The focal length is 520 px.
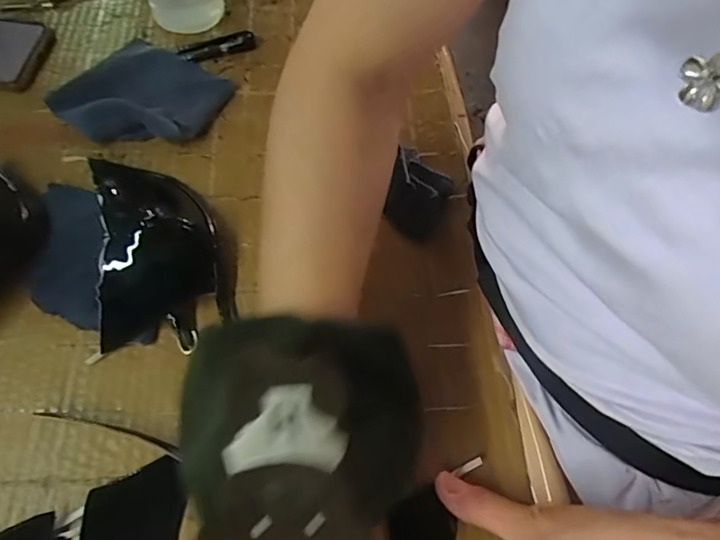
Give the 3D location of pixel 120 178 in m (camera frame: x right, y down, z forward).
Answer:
(-0.183, -0.070, 0.398)

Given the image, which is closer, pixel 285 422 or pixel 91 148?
pixel 285 422

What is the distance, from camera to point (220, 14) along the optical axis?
497mm

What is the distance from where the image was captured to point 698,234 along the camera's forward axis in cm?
16.8

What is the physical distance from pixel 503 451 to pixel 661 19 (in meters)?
0.244

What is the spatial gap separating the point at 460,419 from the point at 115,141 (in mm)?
337

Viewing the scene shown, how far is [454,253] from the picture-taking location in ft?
1.256

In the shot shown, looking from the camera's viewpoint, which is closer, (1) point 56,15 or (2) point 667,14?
(2) point 667,14

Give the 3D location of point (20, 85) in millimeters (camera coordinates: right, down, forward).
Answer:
(-285, -155, 439)

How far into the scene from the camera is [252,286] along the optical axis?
0.369 metres

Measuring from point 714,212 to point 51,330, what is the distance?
37.1 cm

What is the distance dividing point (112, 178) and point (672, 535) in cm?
41.2

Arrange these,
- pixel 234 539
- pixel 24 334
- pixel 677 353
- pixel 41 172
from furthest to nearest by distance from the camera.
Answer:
pixel 41 172 → pixel 24 334 → pixel 234 539 → pixel 677 353

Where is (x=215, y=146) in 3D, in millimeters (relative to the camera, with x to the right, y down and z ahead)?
(-117, -100, 425)

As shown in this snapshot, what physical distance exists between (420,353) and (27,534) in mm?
245

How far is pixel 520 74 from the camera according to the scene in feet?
0.742

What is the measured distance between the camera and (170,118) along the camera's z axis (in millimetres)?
421

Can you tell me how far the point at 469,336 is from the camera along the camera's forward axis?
1.158ft

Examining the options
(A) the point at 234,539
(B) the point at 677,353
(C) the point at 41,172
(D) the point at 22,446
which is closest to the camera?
(B) the point at 677,353

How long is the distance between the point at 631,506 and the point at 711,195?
21.9 cm

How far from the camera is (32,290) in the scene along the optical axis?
14.21 inches

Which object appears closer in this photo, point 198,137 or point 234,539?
point 234,539

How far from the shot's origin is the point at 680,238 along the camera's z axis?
0.173 m
